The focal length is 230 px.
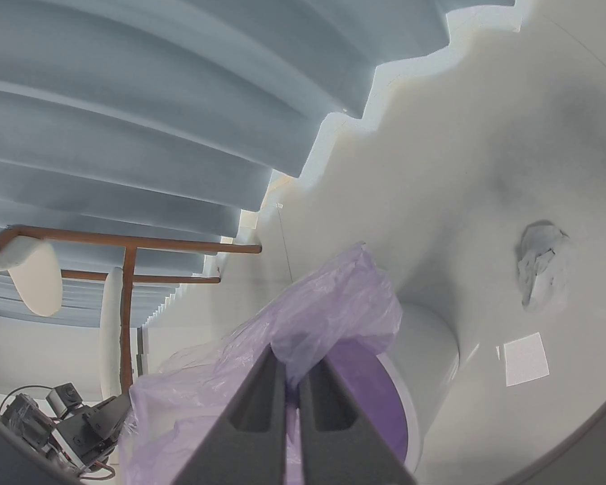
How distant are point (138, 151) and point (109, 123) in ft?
0.30

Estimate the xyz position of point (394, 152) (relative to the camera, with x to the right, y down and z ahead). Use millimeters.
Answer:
(178, -171, 416)

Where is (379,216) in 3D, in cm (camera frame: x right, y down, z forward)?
(14.6, -4.9, 43.6)

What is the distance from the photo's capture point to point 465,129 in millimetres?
314

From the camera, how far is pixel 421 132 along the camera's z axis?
14.77 inches

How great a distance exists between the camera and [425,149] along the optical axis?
36.9 cm

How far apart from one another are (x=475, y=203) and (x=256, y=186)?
21.58 inches

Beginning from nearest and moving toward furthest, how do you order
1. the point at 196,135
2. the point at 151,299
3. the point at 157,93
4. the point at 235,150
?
the point at 157,93
the point at 196,135
the point at 235,150
the point at 151,299

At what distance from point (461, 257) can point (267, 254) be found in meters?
0.52

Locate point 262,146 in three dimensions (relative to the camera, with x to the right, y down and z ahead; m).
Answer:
(-0.088, -0.207, 0.479)

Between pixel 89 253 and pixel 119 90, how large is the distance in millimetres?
672

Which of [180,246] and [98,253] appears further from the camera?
[98,253]

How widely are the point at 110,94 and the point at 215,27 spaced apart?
20.5 cm

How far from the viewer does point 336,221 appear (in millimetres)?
513

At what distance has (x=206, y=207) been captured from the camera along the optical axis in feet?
2.36

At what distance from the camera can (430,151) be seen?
1.191ft

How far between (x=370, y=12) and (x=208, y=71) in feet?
0.97

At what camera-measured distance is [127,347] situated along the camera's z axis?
1.506ft

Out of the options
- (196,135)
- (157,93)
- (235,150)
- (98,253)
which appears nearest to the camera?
(157,93)

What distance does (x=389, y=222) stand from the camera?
41.8 cm

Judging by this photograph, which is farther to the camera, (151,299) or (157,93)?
(151,299)

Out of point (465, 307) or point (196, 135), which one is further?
point (196, 135)

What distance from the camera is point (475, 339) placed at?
0.29m
